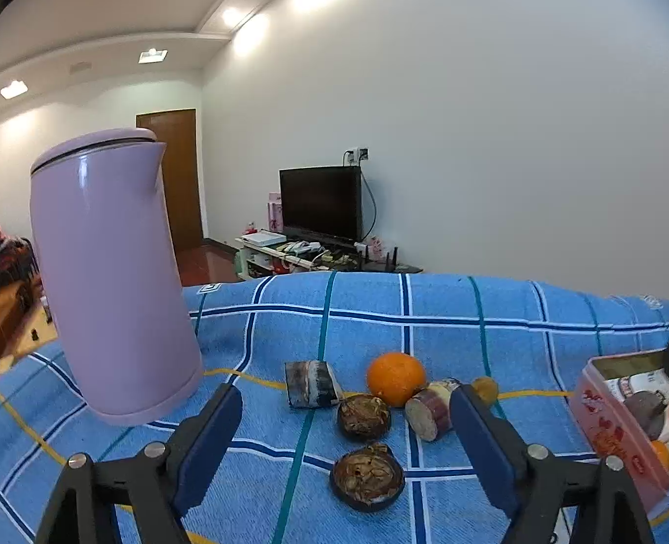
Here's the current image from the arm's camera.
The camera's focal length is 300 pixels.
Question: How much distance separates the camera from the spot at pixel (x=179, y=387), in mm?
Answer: 221 mm

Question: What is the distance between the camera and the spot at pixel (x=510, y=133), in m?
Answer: 1.056 m

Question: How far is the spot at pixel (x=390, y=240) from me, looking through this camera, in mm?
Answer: 1717 mm

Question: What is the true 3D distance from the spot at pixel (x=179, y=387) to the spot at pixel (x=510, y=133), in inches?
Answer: 55.6 in

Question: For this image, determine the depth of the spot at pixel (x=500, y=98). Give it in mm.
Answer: 1034 mm

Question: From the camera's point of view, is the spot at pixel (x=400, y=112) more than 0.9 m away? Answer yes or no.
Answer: yes

